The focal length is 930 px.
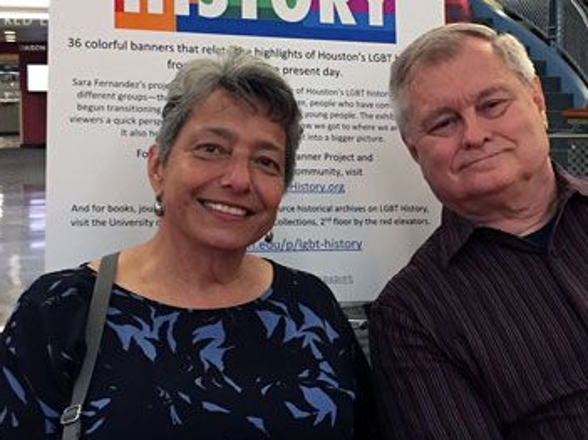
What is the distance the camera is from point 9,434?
1.40 meters

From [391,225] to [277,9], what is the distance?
56 cm

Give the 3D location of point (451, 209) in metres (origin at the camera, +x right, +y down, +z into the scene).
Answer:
(0.30, -0.02, 1.79)

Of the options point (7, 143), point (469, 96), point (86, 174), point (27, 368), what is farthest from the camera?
point (7, 143)

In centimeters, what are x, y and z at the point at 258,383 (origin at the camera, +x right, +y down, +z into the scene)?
(-5, 25, 149)

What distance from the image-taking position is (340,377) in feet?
5.16

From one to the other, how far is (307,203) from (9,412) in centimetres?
89

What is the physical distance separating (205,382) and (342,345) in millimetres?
266

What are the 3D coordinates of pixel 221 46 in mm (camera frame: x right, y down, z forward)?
(-157, -382, 2045)

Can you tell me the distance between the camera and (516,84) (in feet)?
5.64

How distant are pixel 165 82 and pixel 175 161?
475mm

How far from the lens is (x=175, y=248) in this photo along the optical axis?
62.2 inches

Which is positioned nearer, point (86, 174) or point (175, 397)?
point (175, 397)

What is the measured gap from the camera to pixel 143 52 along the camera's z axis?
199 centimetres

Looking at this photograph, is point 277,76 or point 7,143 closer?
point 277,76

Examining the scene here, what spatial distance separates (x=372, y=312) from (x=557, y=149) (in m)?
6.42

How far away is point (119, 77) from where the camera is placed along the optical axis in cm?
199

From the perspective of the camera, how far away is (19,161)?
66.8 ft

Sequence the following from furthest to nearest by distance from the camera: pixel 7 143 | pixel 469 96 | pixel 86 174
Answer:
pixel 7 143 → pixel 86 174 → pixel 469 96

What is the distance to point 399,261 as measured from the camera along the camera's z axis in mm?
2181

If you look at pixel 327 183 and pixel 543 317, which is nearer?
pixel 543 317

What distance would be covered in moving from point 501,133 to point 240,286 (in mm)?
548

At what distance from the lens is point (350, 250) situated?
2.16 metres
